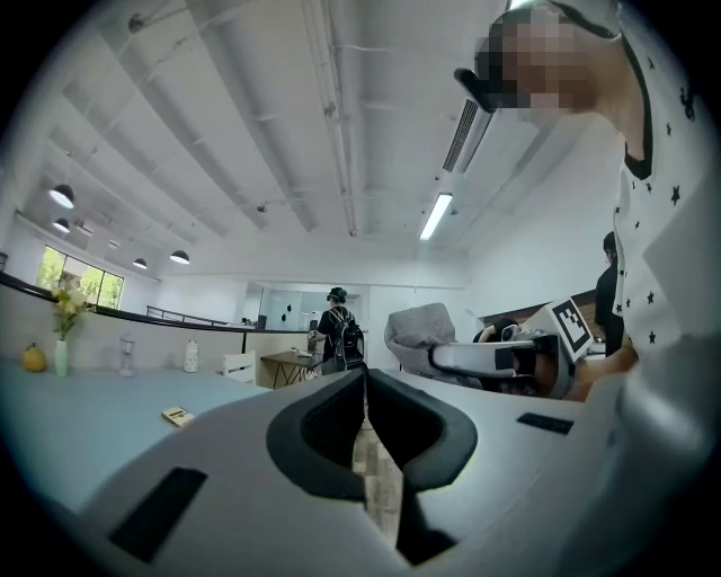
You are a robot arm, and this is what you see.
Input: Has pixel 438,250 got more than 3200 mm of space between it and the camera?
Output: Yes.
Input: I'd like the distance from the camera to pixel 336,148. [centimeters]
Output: 197.1 cm.
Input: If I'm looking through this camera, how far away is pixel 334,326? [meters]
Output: 1.838 m.
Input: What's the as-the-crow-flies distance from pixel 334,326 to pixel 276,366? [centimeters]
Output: 78.0 cm.
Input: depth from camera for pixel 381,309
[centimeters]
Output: 376.3 cm.
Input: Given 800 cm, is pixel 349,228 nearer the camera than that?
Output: Yes.
